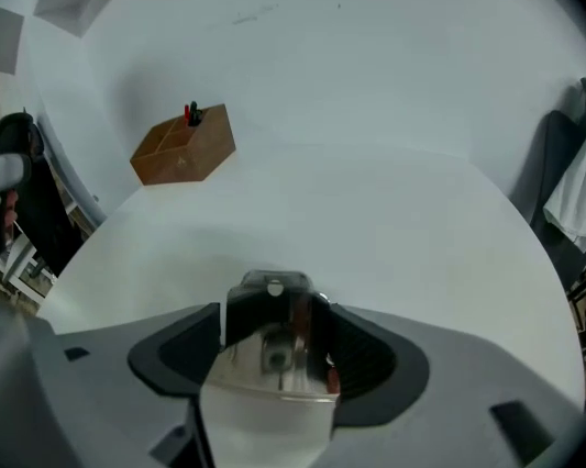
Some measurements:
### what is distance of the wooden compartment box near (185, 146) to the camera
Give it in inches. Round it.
~9 inches

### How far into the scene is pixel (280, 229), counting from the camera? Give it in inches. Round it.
~8 inches

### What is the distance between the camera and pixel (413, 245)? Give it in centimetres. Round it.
~17 centimetres

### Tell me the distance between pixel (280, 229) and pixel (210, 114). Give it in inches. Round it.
~11 inches

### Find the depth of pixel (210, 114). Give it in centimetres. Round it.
~25 centimetres

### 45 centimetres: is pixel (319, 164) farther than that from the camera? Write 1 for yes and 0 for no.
0

